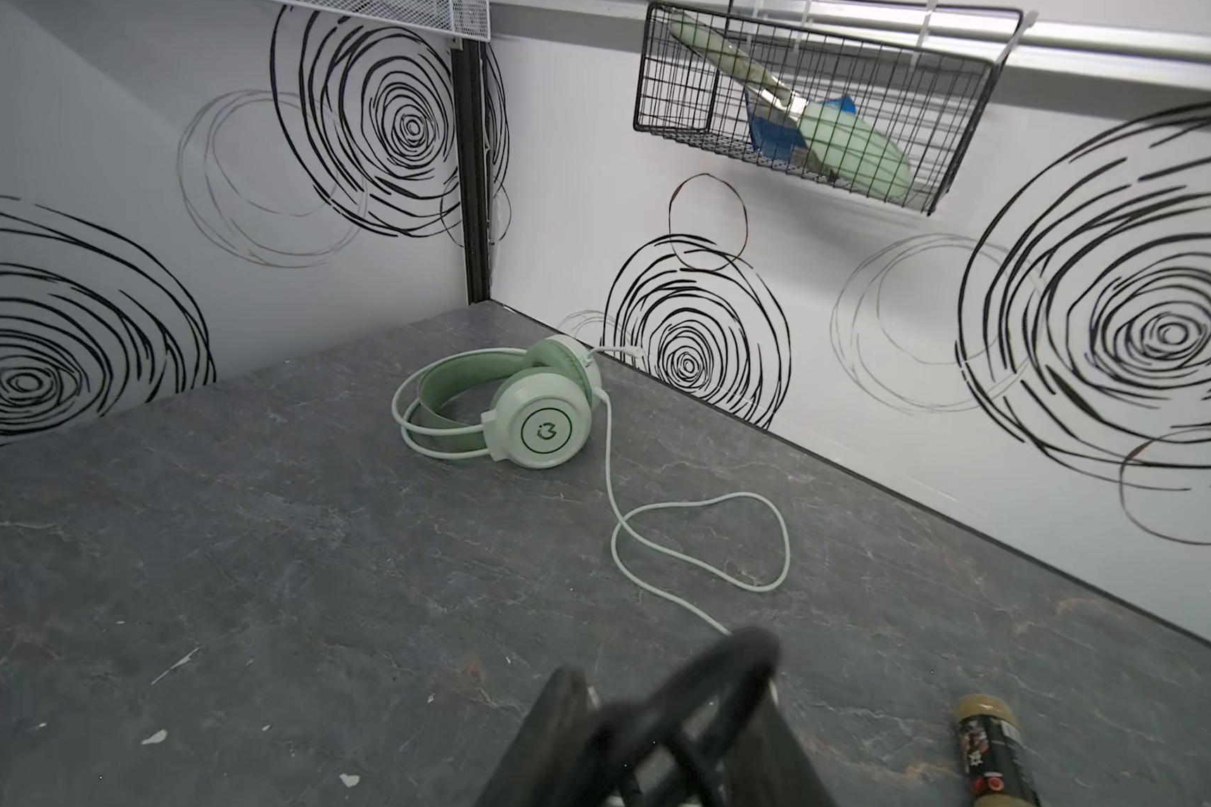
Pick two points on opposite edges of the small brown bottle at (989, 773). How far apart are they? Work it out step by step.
Actual span ≈ 3.6 cm
Edge pixels: (968, 780), (1024, 763)
Apparent span = √((1024 − 968)² + (780 − 763)²) = 59 px
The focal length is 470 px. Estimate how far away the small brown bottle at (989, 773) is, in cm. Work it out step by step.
Depth = focal length × actual span / apparent span = 470 × 3.6 / 59 = 28.7 cm
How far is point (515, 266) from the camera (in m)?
0.851
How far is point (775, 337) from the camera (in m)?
0.633
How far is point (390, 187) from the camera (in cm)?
69.7
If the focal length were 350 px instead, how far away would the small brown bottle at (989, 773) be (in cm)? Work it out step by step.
Depth = focal length × actual span / apparent span = 350 × 3.6 / 59 = 21.4 cm
